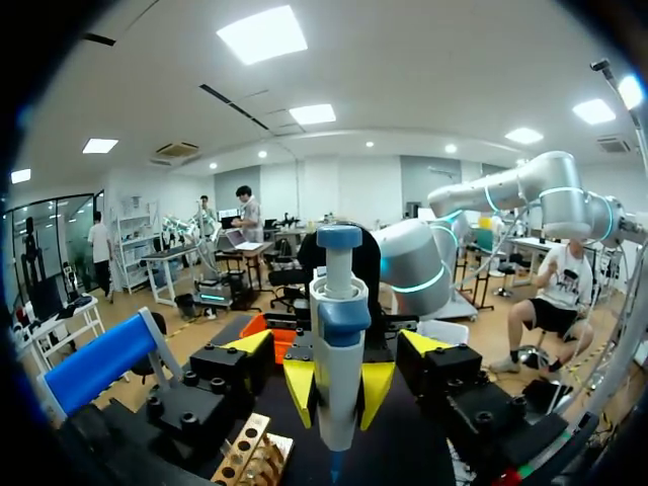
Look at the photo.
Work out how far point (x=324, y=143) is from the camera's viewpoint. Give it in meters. Approximately 3.943 meters.
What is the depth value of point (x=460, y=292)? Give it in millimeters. Approximately 2689 millimeters.
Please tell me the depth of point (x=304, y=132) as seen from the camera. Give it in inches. Approximately 135.7 inches.
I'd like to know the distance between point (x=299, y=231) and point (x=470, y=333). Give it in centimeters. Approximately 339.0 centimeters.
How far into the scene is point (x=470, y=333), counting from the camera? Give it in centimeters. Approximately 172.1 centimeters.
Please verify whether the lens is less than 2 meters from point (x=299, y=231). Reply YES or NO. NO.
